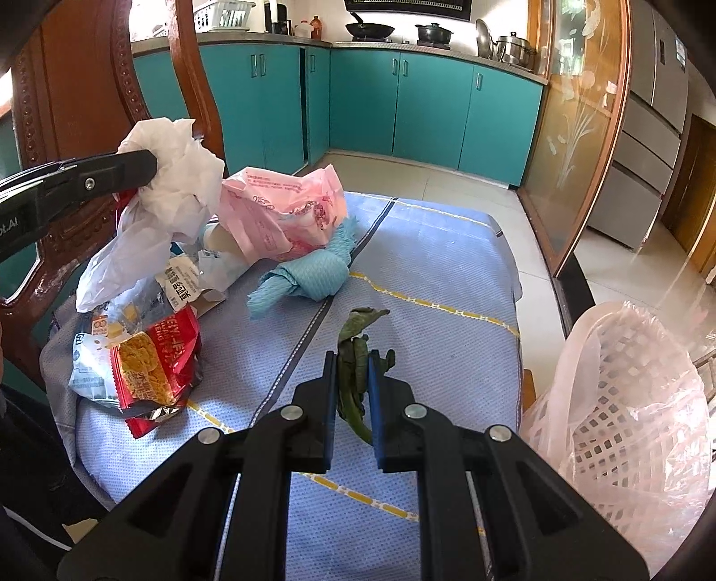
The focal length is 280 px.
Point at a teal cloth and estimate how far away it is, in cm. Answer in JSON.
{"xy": [309, 276], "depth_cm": 20.5}
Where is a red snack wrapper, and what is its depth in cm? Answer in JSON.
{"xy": [152, 371], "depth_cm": 14.8}
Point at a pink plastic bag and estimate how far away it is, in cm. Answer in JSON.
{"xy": [282, 210], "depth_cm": 21.1}
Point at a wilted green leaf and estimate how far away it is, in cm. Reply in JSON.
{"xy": [354, 331], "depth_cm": 12.6}
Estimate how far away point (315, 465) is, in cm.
6.2
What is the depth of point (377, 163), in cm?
157.8
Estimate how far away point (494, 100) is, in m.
1.134
